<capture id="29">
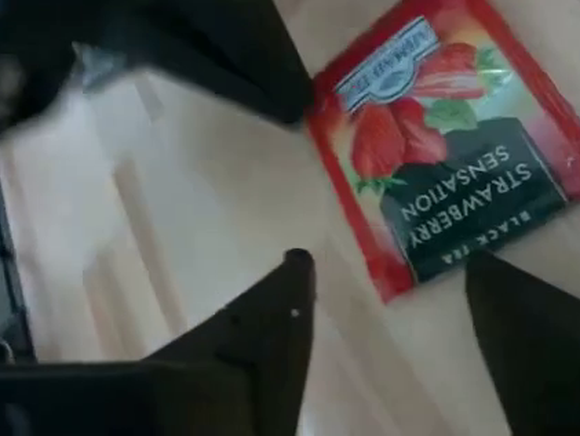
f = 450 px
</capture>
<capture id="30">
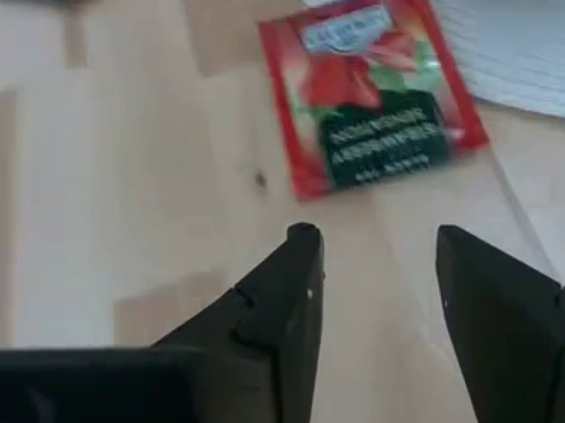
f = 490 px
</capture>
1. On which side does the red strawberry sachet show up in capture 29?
Right.
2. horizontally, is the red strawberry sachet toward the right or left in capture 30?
Right.
